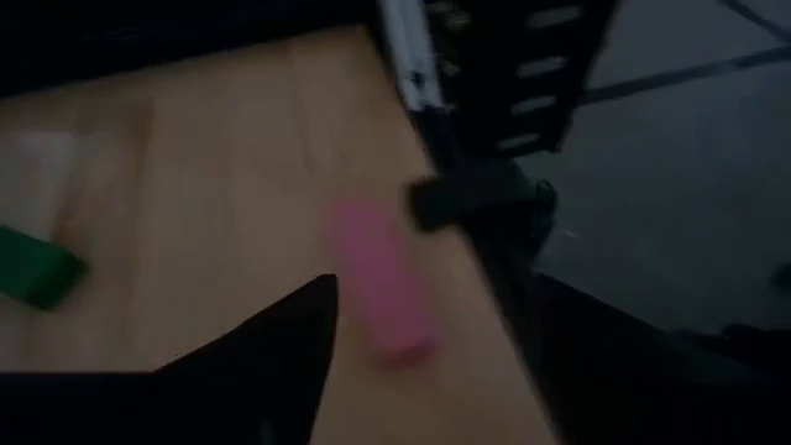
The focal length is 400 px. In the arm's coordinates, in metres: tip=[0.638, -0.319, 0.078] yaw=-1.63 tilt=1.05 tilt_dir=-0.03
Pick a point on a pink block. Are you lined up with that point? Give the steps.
Pink block: pixel (380, 283)
Going straight down, the gripper lands at: (433, 372)
Gap right in the image ≈ -0.021 m
Gap up in the image ≈ 0.038 m
Image right, in the arm's axes = (cos(yaw), sin(yaw)) = (cos(-1.63), sin(-1.63)) = (-0.059, -0.998)
Image up, in the arm's axes = (-sin(yaw), cos(yaw)) = (0.998, -0.059)
Move = gap right * image right + gap up * image up = -0.021 * (-0.059, -0.998) + 0.038 * (0.998, -0.059) = (0.039, 0.019) m
Goal = tip + move = (0.638, -0.319) + (0.039, 0.019) = (0.677, -0.300) m
Distance to move = sqrt(0.039^2 + 0.019^2) = 0.043 m
Lined up (within 0.02 m)? 0.043 >= 0.02, so no
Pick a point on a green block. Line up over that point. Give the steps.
Green block: pixel (36, 267)
Going straight down, the gripper lands at: (433, 372)
Gap right in the image ≈ -0.174 m
Gap up in the image ≈ 0.045 m
Image right, in the arm's axes = (cos(yaw), sin(yaw)) = (cos(-1.63), sin(-1.63)) = (-0.059, -0.998)
Image up, in the arm's axes = (-sin(yaw), cos(yaw)) = (0.998, -0.059)
Move = gap right * image right + gap up * image up = -0.174 * (-0.059, -0.998) + 0.045 * (0.998, -0.059) = (0.055, 0.171) m
Goal = tip + move = (0.638, -0.319) + (0.055, 0.171) = (0.693, -0.148) m
Distance to move = sqrt(0.055^2 + 0.171^2) = 0.180 m
Lined up already (within 0.02 m)? 0.180 >= 0.02, so no
